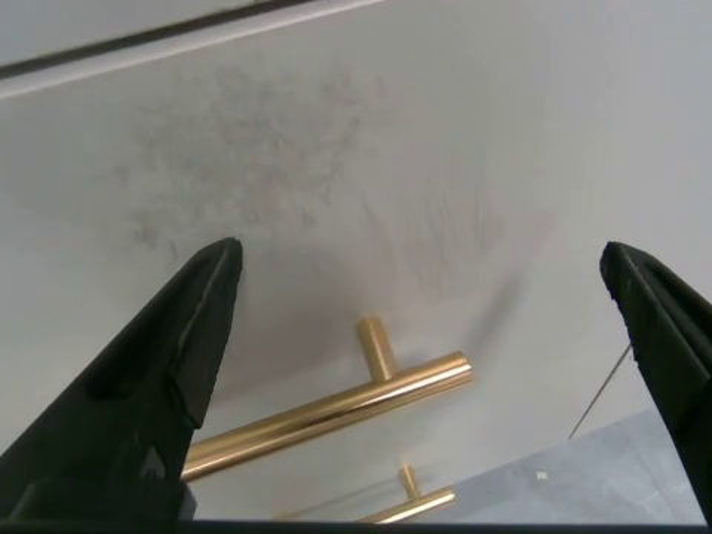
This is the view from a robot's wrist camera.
1. In terms of distance to the camera, which is greater: point (126, 64) or point (626, 508)?
point (626, 508)
2. Measure how far point (64, 189) and point (126, 64) are from each other. Report lengths in m. Just the number.
0.041
3. How far apart are point (92, 181) and point (564, 149) in real space, point to point, in m? Just the number.
0.155
4. Quick check: how far is point (17, 244) from point (264, 109), in m? Just the number.
0.081
